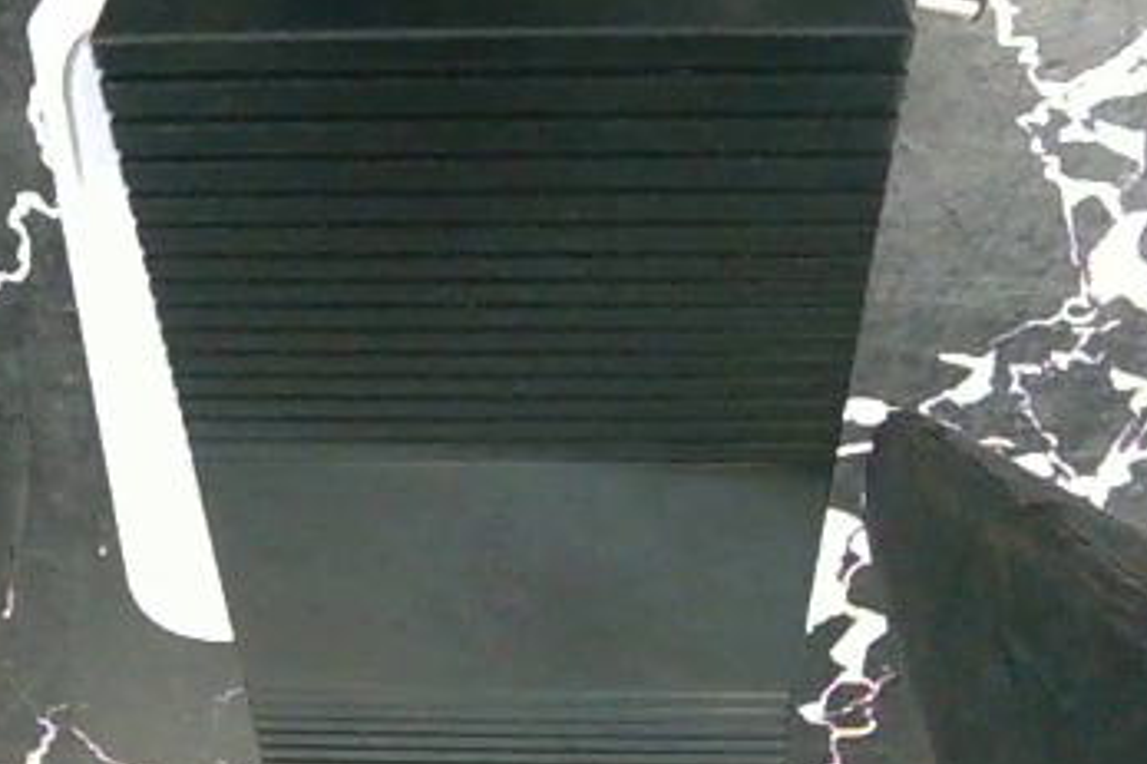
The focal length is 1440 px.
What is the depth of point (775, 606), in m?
0.155
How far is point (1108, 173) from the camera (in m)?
0.174
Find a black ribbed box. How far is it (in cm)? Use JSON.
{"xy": [500, 107], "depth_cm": 11.6}
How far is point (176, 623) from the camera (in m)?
0.203
